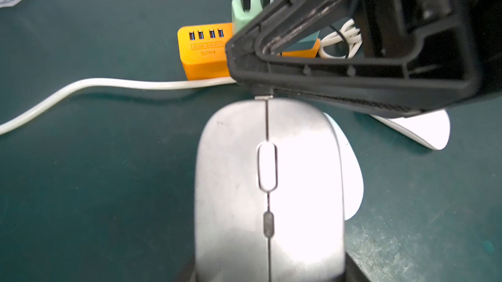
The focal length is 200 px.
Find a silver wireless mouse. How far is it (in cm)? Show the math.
Pixel: (271, 245)
Edges: (195, 217), (343, 215)
Size in the image = √((343 - 195)² + (217 - 215)²) = 148 px
True size ≈ 5.6 cm
Depth = focal length × true size / size in the image = 200 × 5.6 / 148 = 7.6 cm
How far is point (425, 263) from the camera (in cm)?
20.0
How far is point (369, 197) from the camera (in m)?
0.215
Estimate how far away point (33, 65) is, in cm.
21.4
